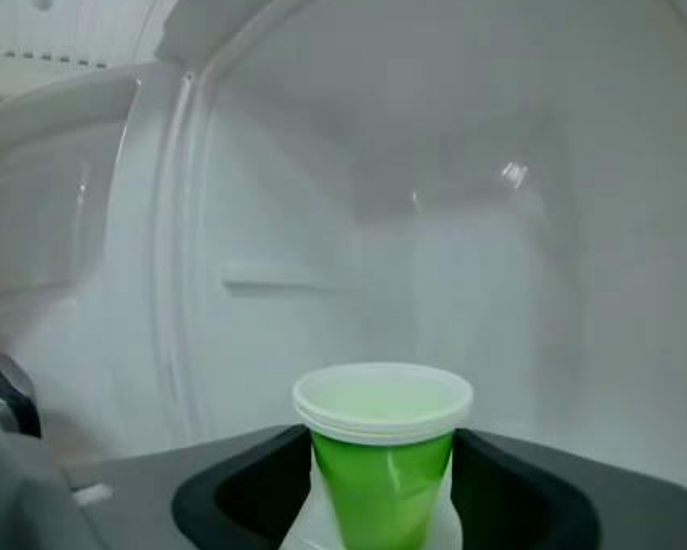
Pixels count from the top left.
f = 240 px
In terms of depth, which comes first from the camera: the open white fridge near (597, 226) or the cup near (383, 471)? the cup
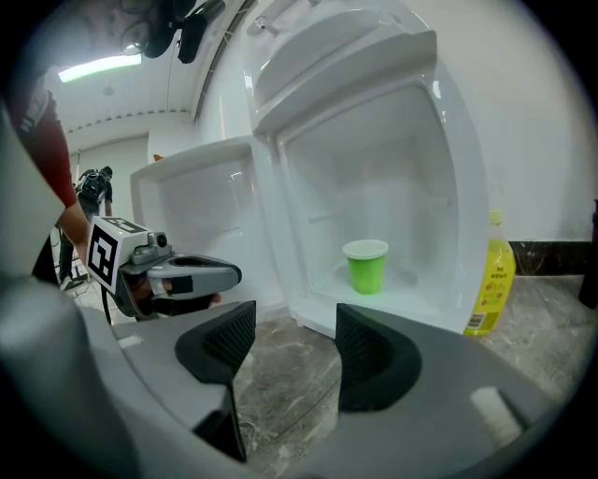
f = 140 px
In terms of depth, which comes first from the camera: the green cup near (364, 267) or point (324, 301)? the green cup near (364, 267)
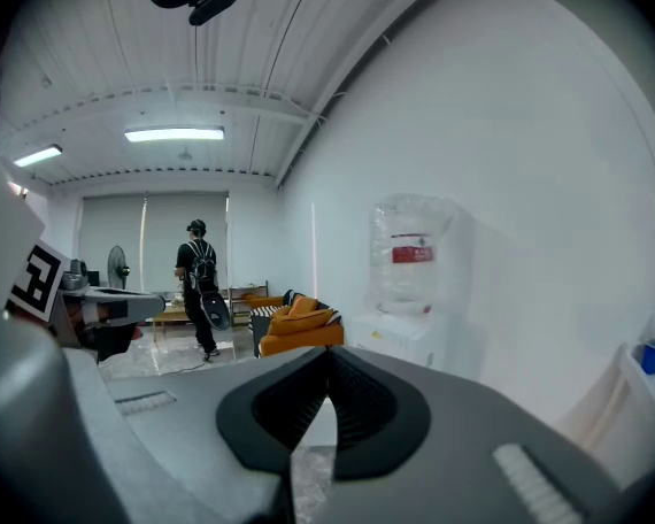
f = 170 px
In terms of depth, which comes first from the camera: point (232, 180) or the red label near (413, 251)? the red label near (413, 251)
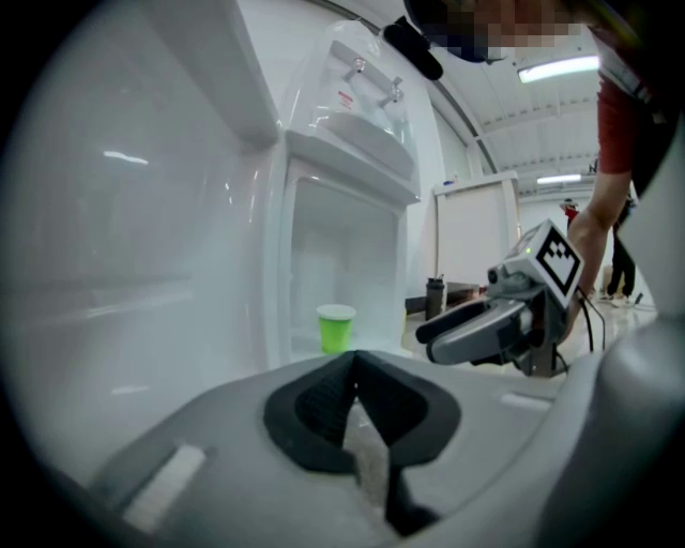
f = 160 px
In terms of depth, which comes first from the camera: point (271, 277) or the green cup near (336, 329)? point (271, 277)
